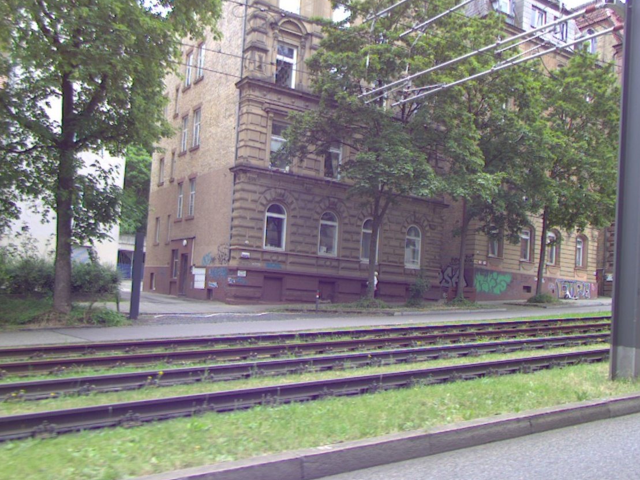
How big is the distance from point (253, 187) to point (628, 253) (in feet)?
62.5

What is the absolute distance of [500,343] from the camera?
10.8m

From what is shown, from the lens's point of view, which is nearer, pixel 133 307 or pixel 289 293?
pixel 133 307

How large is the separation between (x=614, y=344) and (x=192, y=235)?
2368 centimetres

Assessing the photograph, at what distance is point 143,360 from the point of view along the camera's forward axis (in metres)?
8.19

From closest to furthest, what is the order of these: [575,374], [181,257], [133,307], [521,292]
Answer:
[575,374] < [133,307] < [181,257] < [521,292]

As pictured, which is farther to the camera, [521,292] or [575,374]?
[521,292]

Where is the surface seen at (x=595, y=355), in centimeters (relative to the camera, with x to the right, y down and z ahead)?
(449, 183, 969)

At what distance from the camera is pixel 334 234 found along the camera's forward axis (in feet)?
92.6

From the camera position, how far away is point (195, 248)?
28595 mm

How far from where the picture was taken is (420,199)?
31481mm

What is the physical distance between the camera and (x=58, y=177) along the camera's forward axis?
15.3m

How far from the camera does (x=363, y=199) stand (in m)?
24.1

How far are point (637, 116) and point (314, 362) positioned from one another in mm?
5457

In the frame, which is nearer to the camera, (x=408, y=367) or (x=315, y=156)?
(x=408, y=367)

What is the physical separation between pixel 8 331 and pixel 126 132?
6512 millimetres

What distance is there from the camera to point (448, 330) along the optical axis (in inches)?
491

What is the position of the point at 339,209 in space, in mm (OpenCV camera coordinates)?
(902, -1469, 28248)

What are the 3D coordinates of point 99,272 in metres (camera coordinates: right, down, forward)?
(-6.10, 0.85, 15.23)

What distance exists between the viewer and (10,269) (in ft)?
66.0

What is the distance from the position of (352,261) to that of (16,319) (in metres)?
17.1

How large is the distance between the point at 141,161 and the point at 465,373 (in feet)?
145

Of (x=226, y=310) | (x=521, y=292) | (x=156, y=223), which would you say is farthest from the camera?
(x=521, y=292)
